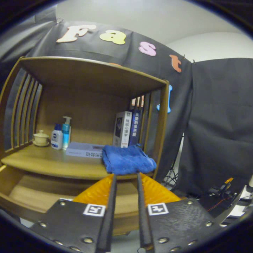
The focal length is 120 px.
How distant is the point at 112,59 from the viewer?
0.665 meters

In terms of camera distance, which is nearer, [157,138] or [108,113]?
[157,138]

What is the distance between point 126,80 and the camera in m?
0.428

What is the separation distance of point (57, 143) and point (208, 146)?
1.169 m

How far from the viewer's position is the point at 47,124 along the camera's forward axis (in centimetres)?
52.9

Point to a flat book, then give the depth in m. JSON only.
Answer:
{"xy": [85, 149], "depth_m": 0.478}

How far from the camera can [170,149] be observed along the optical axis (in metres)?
1.058

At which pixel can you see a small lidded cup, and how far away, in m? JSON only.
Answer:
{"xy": [41, 138], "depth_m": 0.434}

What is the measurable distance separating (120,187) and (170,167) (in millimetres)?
950

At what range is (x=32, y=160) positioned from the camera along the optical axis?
28.5 centimetres

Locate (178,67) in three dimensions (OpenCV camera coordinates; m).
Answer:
(0.549, -0.735, 0.988)

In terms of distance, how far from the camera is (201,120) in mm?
963

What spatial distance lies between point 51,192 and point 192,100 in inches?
55.39

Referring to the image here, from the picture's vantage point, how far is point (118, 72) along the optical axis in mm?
356

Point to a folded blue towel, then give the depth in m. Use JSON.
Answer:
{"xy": [128, 159], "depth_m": 0.352}

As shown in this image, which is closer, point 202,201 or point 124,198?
point 124,198

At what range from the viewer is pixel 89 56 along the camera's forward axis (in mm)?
594

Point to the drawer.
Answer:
(16, 191)

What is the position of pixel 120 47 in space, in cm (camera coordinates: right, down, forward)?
(-4.5, -68.4, 66.9)

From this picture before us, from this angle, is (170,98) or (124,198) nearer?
(124,198)

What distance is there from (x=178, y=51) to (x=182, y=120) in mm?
1150
